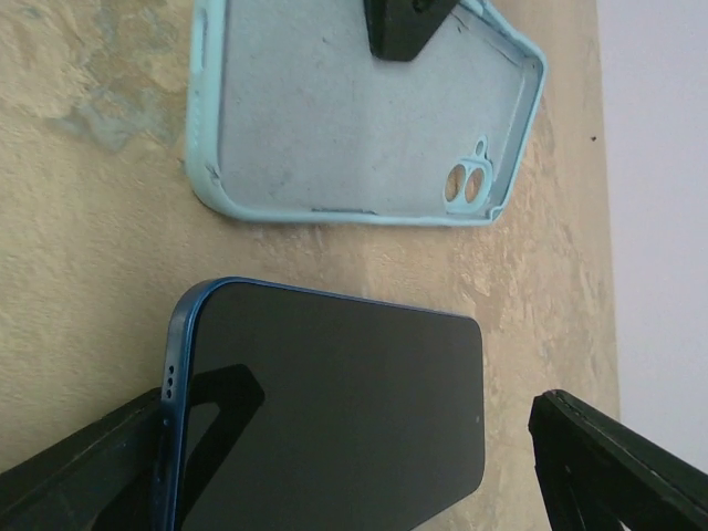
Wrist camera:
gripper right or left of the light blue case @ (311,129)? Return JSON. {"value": "right"}
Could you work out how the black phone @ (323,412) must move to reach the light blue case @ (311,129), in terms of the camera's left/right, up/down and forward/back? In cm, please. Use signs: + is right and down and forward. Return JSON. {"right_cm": -0.4, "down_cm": -7.7, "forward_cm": 0.4}
